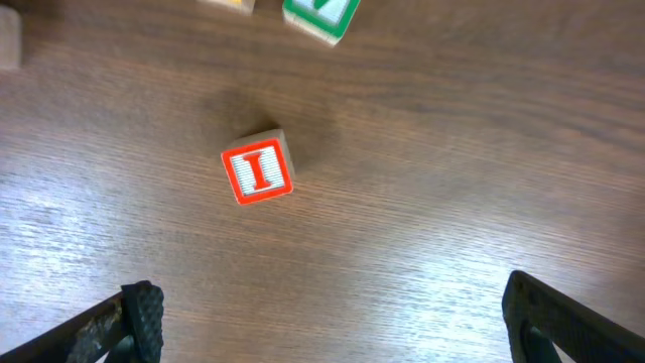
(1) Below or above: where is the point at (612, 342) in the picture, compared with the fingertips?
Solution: Below.
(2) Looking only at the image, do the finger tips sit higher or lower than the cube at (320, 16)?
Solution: Lower.
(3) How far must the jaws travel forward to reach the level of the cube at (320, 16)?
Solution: 92 mm.
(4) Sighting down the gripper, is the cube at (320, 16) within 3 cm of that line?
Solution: no
